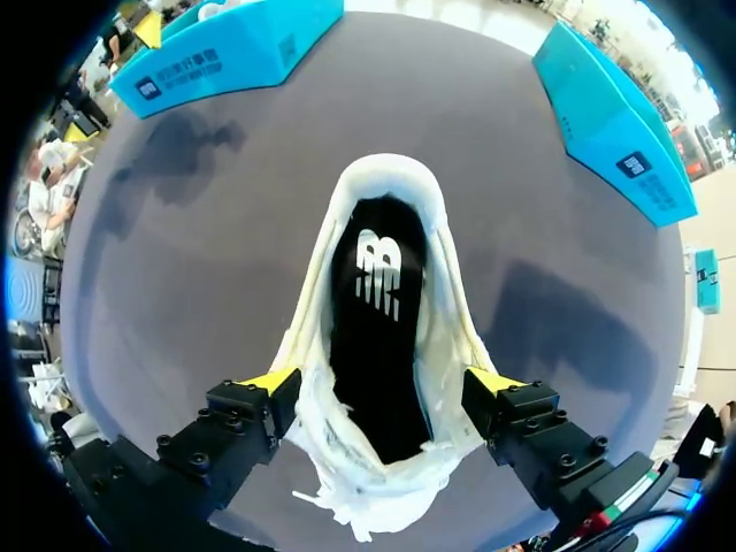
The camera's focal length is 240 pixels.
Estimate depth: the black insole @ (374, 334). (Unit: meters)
0.157 m

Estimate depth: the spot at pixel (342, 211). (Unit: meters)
0.110 m

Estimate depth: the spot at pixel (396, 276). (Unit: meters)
0.158 m

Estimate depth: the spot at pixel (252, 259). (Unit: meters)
0.195 m

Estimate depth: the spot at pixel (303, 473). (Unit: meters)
0.176 m

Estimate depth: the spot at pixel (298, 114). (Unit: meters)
0.213 m

